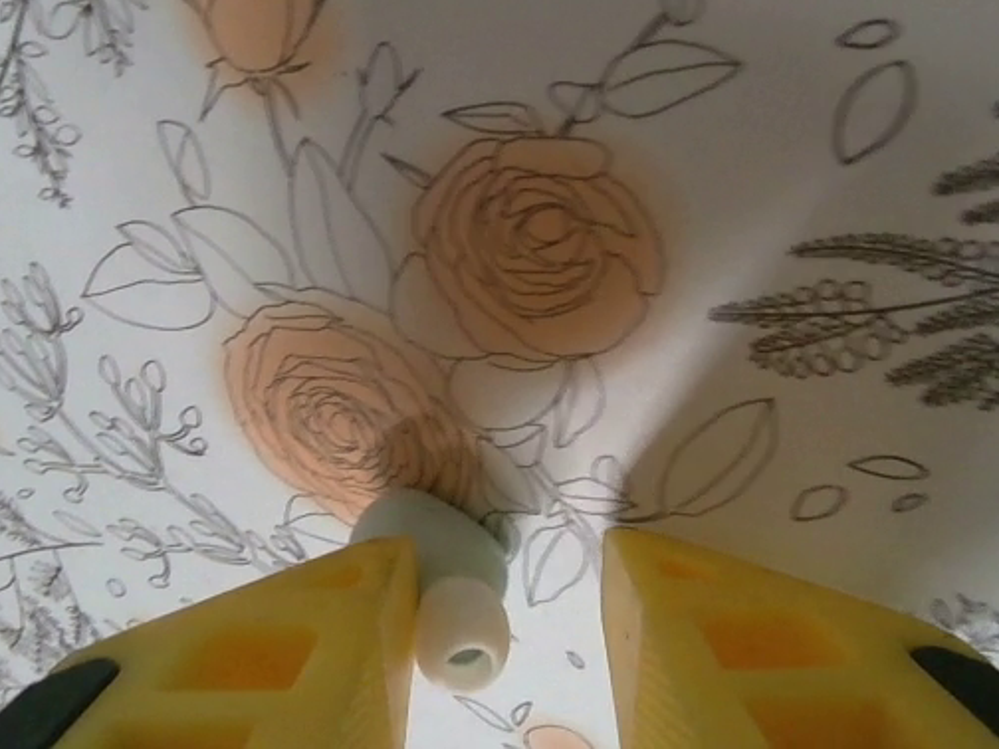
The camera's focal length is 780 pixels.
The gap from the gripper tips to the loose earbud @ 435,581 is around 0.4in.
